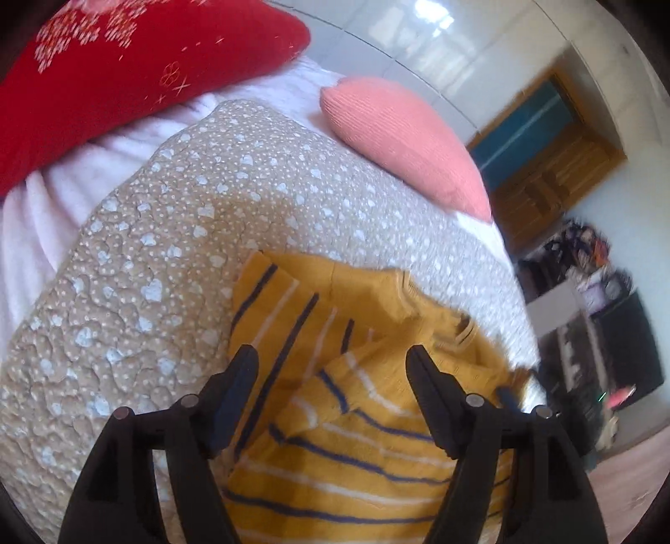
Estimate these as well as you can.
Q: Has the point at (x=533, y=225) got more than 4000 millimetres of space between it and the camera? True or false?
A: false
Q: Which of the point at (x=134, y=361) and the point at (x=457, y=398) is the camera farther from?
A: the point at (x=134, y=361)
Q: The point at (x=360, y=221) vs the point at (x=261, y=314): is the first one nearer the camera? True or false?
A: false
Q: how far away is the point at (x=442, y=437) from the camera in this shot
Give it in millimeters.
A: 66 millimetres
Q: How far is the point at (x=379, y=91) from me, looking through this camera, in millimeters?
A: 372 millimetres
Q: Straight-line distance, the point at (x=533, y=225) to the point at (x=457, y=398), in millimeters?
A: 2843 millimetres
